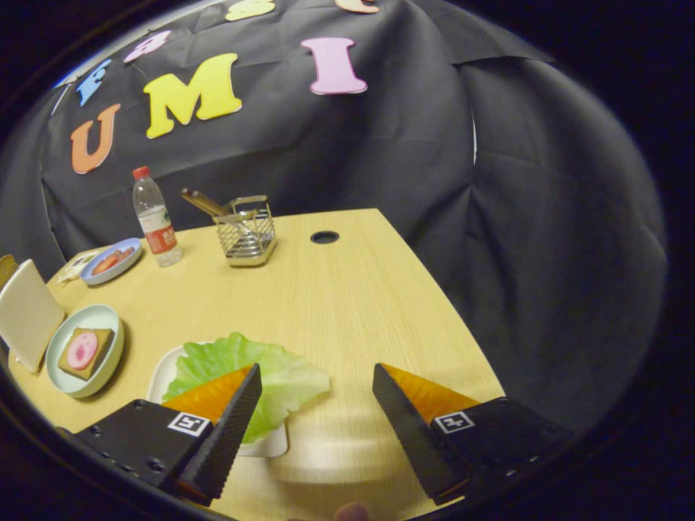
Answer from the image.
<question>How much distance lies between the pale wooden table at pixel x=313, y=304 and the spot at x=278, y=277, point to point (cm)? Format: JSON</question>
<answer>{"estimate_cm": 9.3}</answer>
<question>Are the camera and the pale wooden table at pixel x=313, y=304 separated by more than 60 cm? Format: JSON</question>
<answer>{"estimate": false}</answer>
<question>Estimate how far from the lens the spot at x=463, y=261 is. [cm] Format: JSON</question>
<answer>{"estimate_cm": 73.7}</answer>
